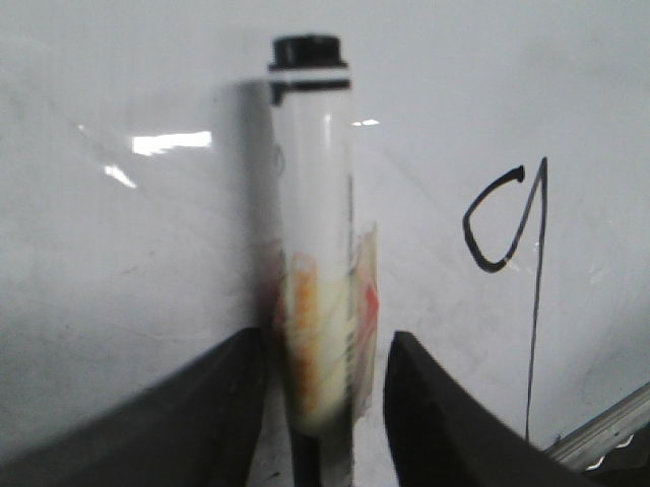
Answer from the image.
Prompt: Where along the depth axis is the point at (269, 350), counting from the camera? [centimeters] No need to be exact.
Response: 13 centimeters

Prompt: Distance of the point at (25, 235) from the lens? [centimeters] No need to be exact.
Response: 10 centimeters

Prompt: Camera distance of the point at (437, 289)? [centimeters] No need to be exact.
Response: 16 centimeters

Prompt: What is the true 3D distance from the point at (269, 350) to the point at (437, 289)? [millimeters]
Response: 58 millimeters

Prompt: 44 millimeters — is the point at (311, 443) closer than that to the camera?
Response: no

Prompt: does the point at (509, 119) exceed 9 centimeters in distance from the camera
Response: yes

